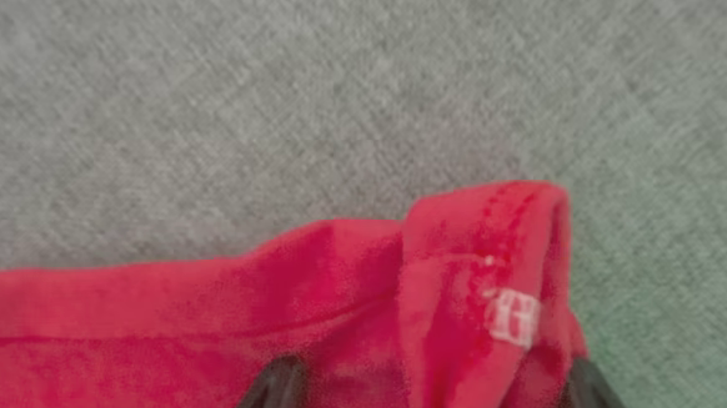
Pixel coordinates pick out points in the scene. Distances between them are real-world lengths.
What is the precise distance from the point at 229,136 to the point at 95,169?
0.089 feet

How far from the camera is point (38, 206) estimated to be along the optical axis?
12.5 centimetres

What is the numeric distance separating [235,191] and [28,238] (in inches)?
1.68

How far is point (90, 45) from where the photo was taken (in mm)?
126

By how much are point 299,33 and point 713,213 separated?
0.082 metres

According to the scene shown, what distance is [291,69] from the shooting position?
0.119 m

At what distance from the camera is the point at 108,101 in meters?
0.124

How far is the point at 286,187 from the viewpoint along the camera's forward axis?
116 millimetres

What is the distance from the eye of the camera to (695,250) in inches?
3.98

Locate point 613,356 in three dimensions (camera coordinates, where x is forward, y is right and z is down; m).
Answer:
(0.101, 0.043, 0.026)

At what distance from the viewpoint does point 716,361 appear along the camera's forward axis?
0.324ft

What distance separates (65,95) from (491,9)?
0.272 feet

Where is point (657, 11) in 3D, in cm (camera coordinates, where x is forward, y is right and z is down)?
(10.7, 5.1, -3.4)

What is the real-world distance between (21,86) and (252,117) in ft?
0.156

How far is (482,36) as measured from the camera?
0.112 metres

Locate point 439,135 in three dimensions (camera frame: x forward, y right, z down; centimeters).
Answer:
(11.2, 1.4, -1.2)

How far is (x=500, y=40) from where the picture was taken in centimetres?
11.1

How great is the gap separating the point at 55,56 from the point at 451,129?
0.259 feet
